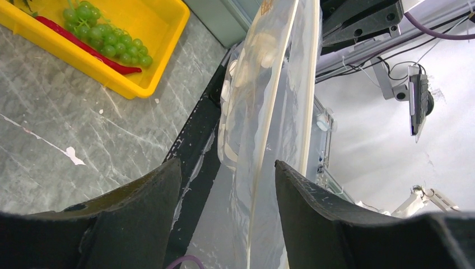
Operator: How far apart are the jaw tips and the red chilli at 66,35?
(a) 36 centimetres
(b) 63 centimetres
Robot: a
